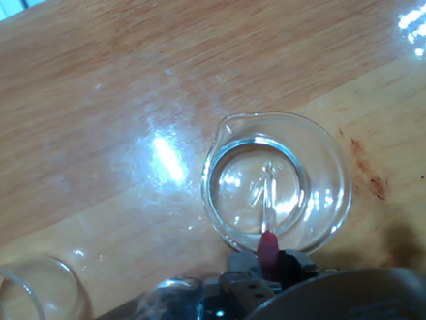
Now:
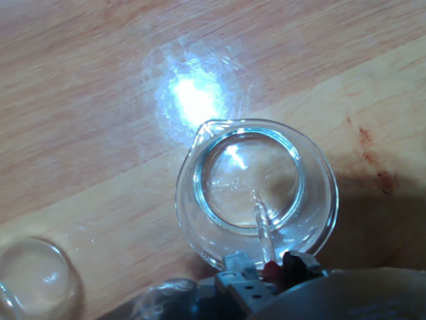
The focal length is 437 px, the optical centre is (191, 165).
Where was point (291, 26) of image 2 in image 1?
[284, 51]
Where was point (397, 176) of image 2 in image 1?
[388, 181]
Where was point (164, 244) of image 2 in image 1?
[173, 257]
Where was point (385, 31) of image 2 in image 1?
[366, 54]
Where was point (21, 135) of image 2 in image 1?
[30, 154]
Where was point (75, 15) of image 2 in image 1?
[85, 42]
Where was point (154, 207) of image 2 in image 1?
[162, 220]
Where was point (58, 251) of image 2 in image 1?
[67, 268]
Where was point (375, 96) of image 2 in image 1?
[362, 110]
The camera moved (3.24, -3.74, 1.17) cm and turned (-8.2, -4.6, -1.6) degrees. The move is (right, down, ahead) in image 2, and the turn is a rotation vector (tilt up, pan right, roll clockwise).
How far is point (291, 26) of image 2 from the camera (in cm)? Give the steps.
Match in image 1: (284, 51)
Lens distortion: small
With the camera's turn undone = (284, 51) rotated by (8.2, 4.6, 1.6) degrees = (331, -19)
Disparity in y = -19 - 26 = -45 px
Pixels from centre = -19 - 165 = -184 px
Depth = (focal length * move down - pixels from centre * move ahead) / disparity = (437 * (-3.74) - (-184) * 1.17) / (-45) = (-1634.38 - (-215.28)) / (-45) = -1419.1 / (-45) = 31.5 cm
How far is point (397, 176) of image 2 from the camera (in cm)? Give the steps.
Match in image 1: (388, 181)
Lens distortion: small
With the camera's turn undone = (388, 181) rotated by (8.2, 4.6, 1.6) degrees = (433, 124)
Disparity in y = 124 - 176 = -52 px
Pixels from centre = 124 - 165 = -41 px
Depth = (focal length * move down - pixels from centre * move ahead) / disparity = (437 * (-3.74) - (-41) * 1.17) / (-52) = (-1634.38 - (-47.97)) / (-52) = -1586.41 / (-52) = 30.5 cm
